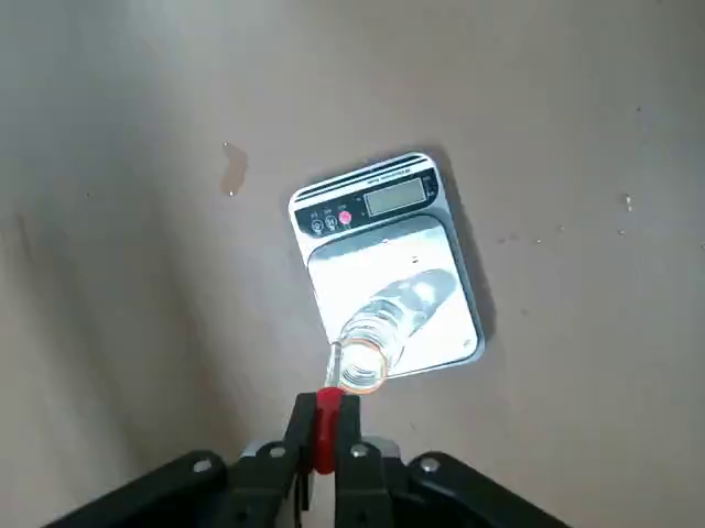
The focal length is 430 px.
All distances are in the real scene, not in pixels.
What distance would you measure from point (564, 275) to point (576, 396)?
0.121m

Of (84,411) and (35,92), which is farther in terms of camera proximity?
(84,411)

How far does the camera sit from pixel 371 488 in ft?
0.290

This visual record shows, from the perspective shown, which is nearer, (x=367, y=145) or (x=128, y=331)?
(x=367, y=145)

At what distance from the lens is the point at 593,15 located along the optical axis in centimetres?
34.9

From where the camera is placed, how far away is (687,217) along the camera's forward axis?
361 mm

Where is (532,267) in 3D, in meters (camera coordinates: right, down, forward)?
(0.166, 0.002, 0.396)

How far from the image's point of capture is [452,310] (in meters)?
0.386

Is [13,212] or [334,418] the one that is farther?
[13,212]

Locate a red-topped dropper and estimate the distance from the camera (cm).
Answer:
(326, 411), 14.2 cm

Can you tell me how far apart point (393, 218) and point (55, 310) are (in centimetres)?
44.3

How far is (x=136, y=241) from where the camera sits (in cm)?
48.6

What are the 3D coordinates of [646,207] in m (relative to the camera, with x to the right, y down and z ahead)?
(0.253, -0.051, 0.366)

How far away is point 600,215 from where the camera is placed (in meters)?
0.375

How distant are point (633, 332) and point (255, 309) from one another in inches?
14.71

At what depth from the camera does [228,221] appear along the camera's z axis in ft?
1.494

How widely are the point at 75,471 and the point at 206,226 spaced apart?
15.85 inches

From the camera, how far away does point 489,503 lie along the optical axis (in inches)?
3.43
